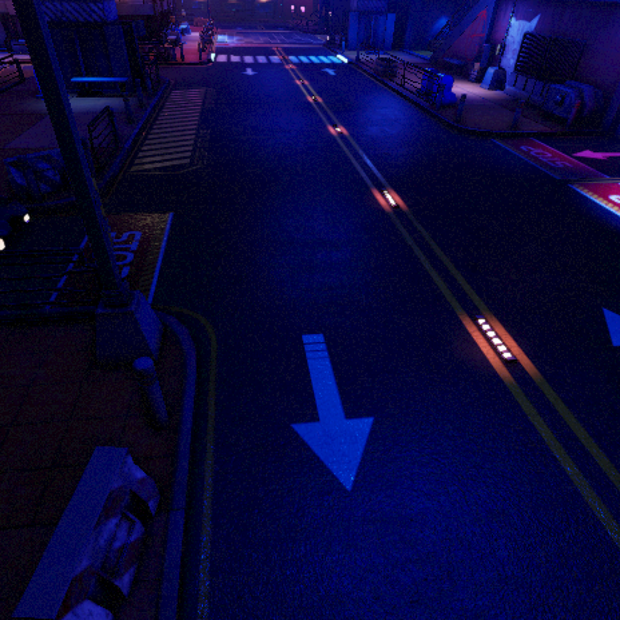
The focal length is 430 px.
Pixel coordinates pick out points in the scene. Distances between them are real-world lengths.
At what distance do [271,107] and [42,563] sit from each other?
71.2ft

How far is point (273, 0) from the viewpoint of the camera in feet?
241

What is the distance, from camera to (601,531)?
15.0 feet

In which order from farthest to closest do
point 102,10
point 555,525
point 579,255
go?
point 102,10, point 579,255, point 555,525

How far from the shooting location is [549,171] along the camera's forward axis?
14.7 metres

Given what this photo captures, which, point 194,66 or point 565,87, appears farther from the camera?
point 194,66

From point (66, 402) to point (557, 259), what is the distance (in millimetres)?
9960

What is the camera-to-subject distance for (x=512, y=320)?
7.78m

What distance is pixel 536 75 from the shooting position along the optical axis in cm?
2345

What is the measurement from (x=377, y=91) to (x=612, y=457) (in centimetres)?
2478

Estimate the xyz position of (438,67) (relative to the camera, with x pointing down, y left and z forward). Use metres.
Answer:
(-17.60, -9.42, 33.02)

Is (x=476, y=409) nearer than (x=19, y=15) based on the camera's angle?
No

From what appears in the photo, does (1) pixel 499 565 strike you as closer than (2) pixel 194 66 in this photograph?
Yes

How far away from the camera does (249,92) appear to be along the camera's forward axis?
2425 centimetres

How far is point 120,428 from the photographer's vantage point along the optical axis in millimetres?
5256

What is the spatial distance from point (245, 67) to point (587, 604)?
34.9m

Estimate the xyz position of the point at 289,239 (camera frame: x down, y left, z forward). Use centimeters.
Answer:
(-159, 49, 1009)

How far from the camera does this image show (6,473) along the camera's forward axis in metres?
4.67

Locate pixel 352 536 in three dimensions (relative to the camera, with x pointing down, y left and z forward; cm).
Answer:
(245, -45, 443)

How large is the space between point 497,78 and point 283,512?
2822 cm

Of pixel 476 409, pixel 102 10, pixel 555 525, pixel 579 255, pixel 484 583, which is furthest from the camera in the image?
pixel 102 10

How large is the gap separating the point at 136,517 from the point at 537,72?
26.5 metres

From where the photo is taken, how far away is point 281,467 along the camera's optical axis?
510 centimetres
